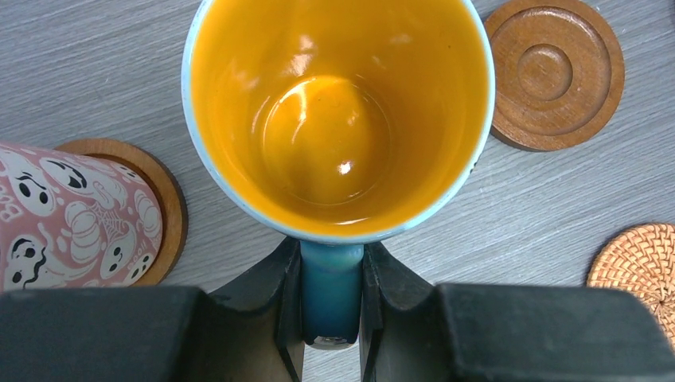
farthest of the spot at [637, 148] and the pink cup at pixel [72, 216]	The spot at [637, 148].
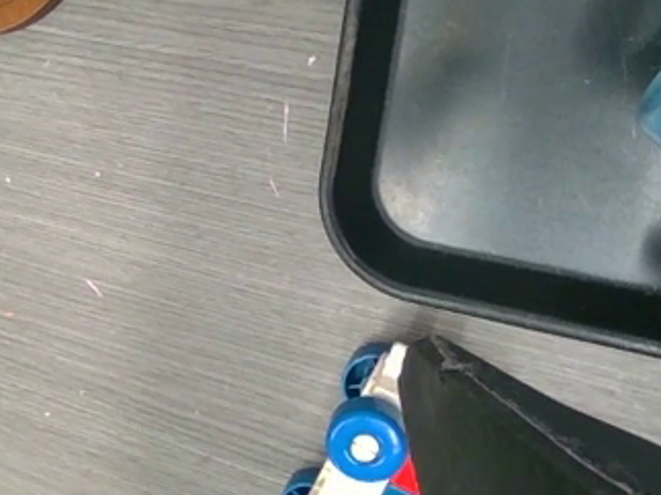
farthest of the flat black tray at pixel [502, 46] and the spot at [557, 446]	The flat black tray at pixel [502, 46].
